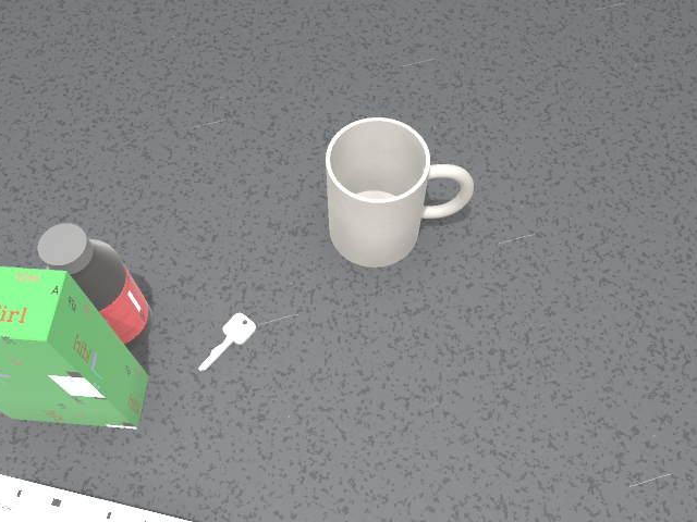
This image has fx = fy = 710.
Q1. Report the depth value at the bottle at column 99, row 280.
A: 0.46 m
B: 0.30 m
A1. A

Q2. How far off is the box at column 14, row 340 from whoever took this picture?
A: 0.56 m
B: 0.36 m
A2. B

Q3. Estimate the true distance between the surface at column 465, row 174 and the key at column 232, row 334.
A: 0.06 m
B: 0.11 m
C: 0.21 m
D: 0.40 m
A3. C

